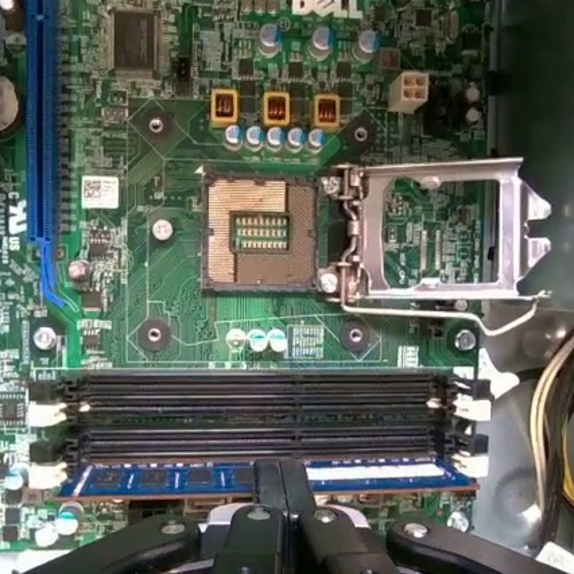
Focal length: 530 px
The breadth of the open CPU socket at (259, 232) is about 3.9 cm.
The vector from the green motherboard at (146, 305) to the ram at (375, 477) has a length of 9.9 cm.
